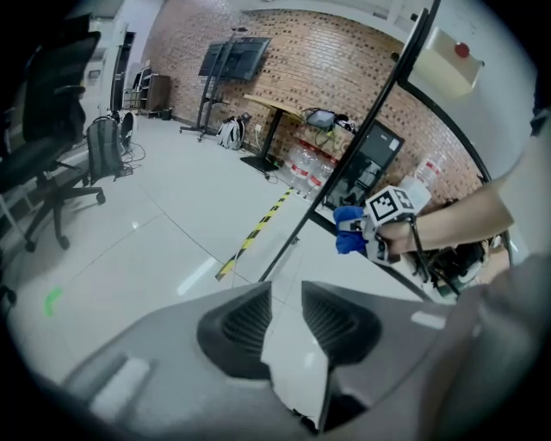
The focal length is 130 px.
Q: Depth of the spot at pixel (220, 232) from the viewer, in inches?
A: 26.3in.
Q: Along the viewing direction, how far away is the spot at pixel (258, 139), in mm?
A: 1715mm.
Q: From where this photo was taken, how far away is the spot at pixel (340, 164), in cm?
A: 28.5cm.
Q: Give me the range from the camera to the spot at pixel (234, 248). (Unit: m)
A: 0.635m.
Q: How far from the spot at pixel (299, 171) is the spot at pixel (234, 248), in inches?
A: 40.7in.
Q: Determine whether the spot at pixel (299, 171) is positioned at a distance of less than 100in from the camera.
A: Yes.
